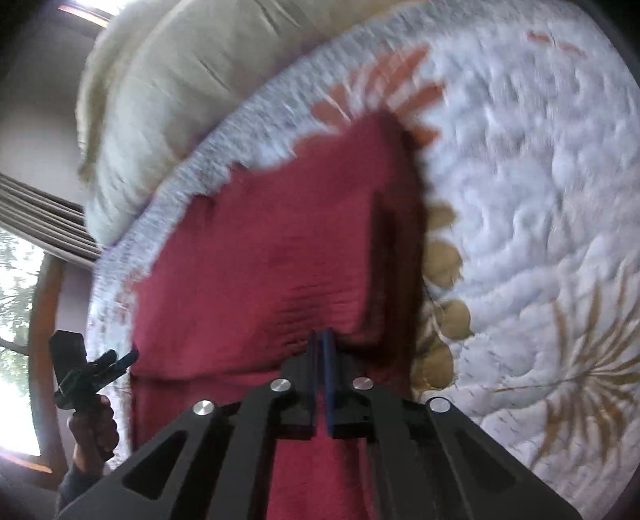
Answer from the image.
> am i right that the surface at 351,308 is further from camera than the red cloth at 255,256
no
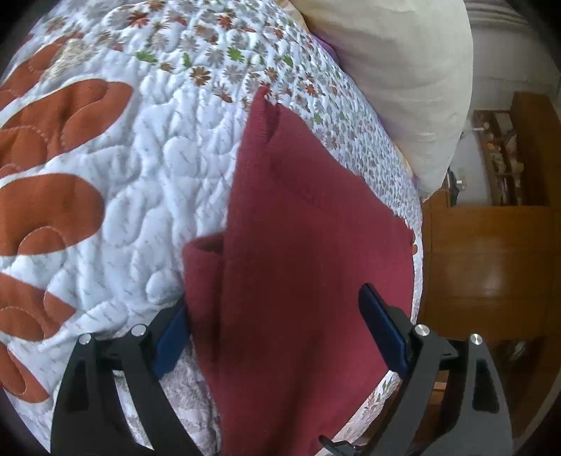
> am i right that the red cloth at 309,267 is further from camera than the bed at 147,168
yes
